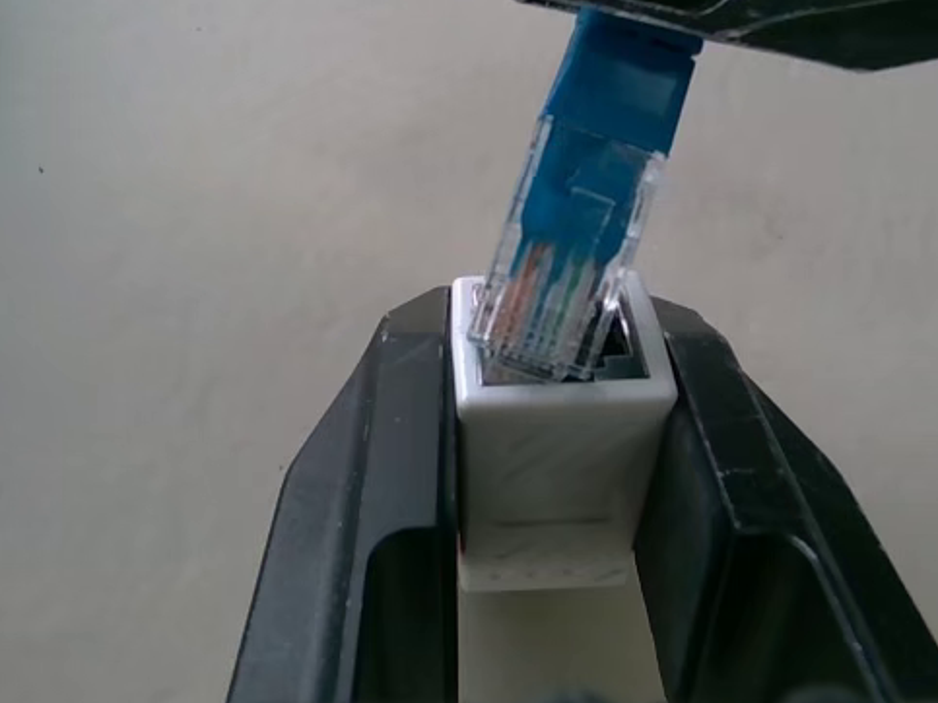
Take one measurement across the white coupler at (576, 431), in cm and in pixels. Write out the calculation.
Actual span ≈ 1.9 cm
Opposite edges: (460, 435), (662, 429)
Span in the image = √((662 − 460)² + (435 − 429)²) = 202 px
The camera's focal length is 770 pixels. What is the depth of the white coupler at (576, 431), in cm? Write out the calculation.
Distance from the camera = focal length × actual span / span in the image = 770 × 1.9 / 202 = 7.2 cm
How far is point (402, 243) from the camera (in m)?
0.119
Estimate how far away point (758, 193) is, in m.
0.131
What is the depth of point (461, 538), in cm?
8.0
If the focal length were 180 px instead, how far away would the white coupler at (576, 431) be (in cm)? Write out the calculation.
Distance from the camera = focal length × actual span / span in the image = 180 × 1.9 / 202 = 1.7 cm
